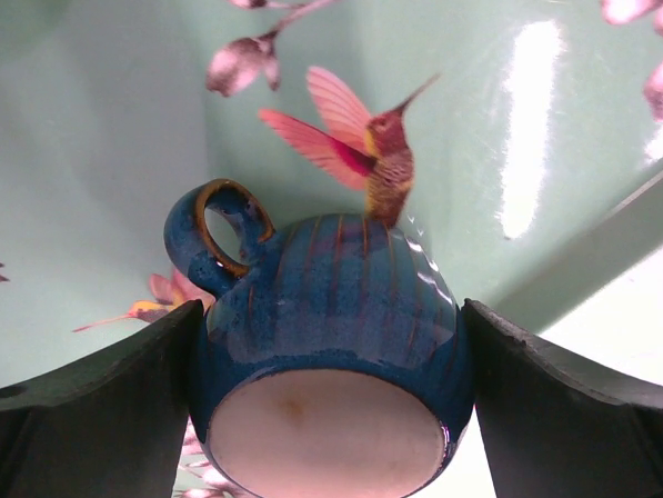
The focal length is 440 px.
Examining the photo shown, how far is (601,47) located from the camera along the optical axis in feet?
0.41

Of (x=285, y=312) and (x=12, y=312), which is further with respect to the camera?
(x=12, y=312)

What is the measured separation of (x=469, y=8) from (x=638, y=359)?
0.579 feet

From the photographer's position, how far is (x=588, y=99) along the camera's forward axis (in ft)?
0.43

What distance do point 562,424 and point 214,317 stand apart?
8.0 cm

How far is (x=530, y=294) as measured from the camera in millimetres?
168

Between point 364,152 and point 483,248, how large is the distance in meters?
0.06

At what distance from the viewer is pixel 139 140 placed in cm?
13.7

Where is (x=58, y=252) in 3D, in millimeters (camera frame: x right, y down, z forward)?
(-99, 1, 158)

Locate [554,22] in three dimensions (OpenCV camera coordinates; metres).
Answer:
(0.063, -0.064, 0.121)

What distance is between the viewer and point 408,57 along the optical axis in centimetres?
12.6

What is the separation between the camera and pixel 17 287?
6.54 inches

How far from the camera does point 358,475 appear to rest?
0.374 ft

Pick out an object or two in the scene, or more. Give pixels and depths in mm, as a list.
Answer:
- hummingbird (365, 139): 138 mm

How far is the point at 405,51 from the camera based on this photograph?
12.5cm

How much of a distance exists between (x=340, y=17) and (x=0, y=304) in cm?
16.5

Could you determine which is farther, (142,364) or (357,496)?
(357,496)

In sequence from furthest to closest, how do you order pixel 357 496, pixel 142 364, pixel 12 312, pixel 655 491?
pixel 12 312
pixel 357 496
pixel 142 364
pixel 655 491
